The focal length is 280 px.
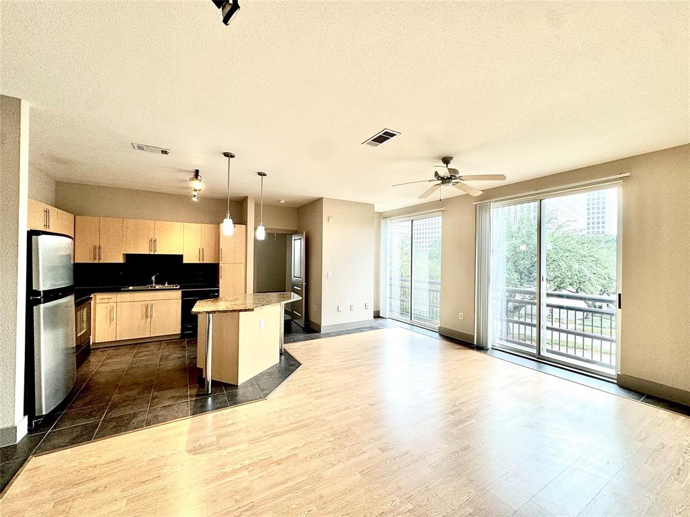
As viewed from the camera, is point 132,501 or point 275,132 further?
point 275,132

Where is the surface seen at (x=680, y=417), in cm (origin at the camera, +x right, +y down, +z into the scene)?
(332, 158, 277)

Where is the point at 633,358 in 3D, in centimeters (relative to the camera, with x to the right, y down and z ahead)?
(349, 121, 340)

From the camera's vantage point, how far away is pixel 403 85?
205cm

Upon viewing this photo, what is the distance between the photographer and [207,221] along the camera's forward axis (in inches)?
240

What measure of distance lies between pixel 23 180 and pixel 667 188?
20.8 feet

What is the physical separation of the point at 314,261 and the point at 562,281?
4405 mm

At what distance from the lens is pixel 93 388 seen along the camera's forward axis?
326cm

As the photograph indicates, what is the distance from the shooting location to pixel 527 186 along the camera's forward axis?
450 cm

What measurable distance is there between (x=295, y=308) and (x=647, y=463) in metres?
5.92

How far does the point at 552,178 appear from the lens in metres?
4.20

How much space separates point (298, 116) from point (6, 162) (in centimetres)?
235

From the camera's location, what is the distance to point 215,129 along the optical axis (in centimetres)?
281

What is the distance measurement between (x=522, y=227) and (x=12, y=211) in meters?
6.16

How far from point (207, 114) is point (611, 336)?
5.46 meters

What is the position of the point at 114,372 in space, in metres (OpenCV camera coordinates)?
(-3.04, 1.51, 3.71)

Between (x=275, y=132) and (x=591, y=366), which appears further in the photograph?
(x=591, y=366)

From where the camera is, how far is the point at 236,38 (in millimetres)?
1642

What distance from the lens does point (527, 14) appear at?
1.46 metres

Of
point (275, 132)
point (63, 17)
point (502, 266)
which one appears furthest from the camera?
point (502, 266)

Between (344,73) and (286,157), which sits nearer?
(344,73)

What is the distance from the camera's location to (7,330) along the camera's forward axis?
2227 mm

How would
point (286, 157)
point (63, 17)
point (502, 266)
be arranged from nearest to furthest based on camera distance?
point (63, 17), point (286, 157), point (502, 266)
